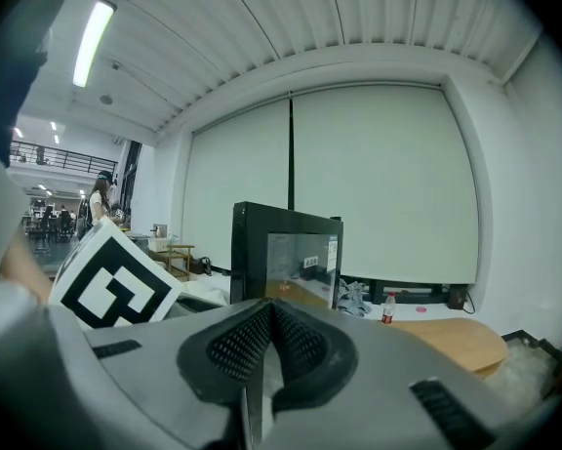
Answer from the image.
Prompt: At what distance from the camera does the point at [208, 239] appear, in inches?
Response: Roughly 69.7 in.

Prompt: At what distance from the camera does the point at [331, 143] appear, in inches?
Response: Roughly 48.0 in.

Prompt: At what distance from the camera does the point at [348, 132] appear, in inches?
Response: Roughly 45.4 in.

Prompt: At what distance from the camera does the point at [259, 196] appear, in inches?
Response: Roughly 58.6 in.

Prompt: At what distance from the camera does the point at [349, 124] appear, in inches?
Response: Roughly 45.1 in.

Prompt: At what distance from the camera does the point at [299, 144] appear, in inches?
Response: Roughly 52.9 in.

